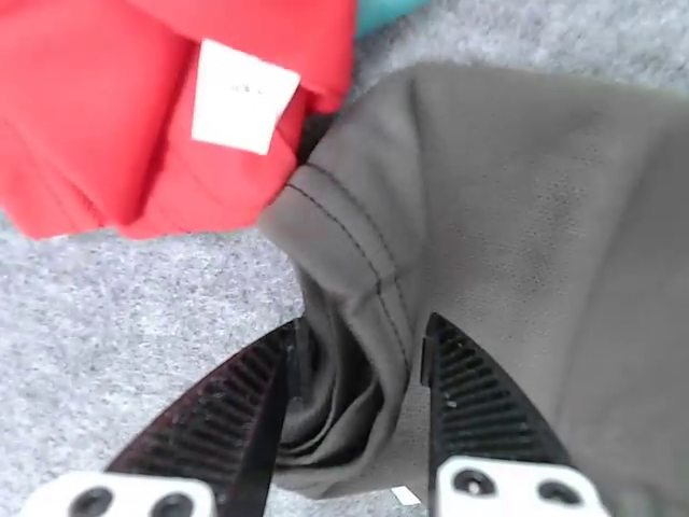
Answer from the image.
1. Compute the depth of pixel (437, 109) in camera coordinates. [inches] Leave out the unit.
4.7
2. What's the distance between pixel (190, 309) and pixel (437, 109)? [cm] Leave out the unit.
9.5
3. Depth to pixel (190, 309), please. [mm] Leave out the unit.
154
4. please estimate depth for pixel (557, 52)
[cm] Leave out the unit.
12.2
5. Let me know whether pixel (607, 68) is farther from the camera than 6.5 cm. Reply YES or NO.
YES
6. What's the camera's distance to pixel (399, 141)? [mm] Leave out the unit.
116
